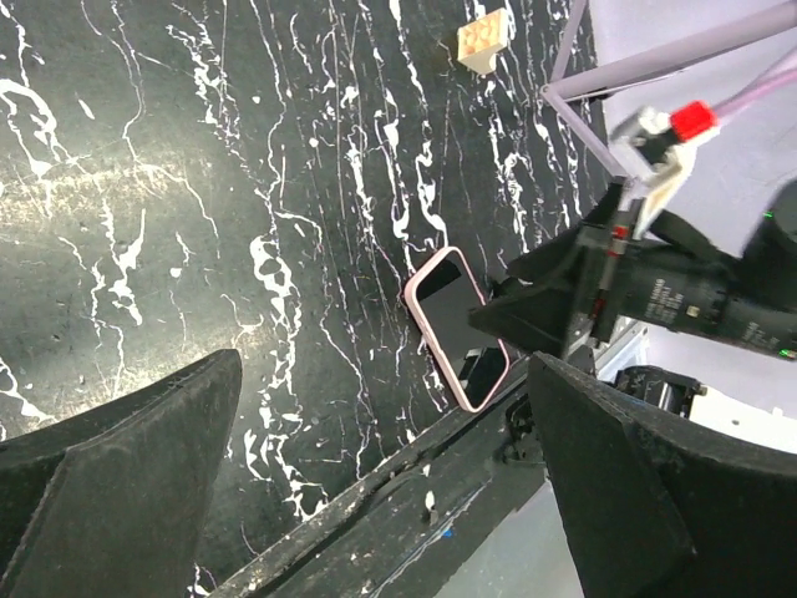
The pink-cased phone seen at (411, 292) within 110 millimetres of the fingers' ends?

No.

